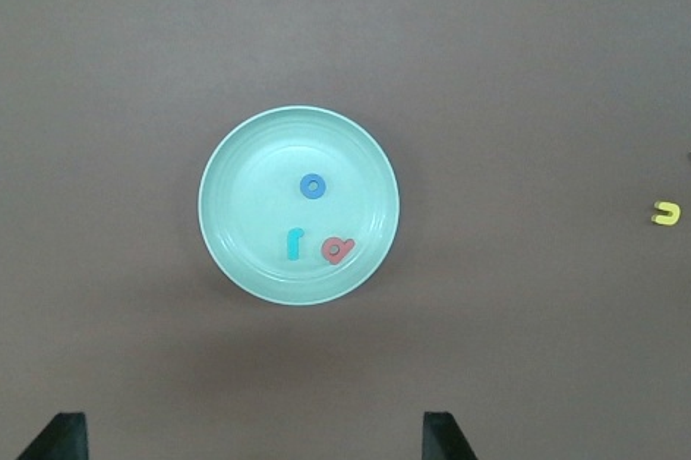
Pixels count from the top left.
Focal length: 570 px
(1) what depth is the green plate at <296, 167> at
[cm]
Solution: Maybe 57.3 centimeters.
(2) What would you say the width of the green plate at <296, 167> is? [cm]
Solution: Around 19.7 centimeters, I'd say.
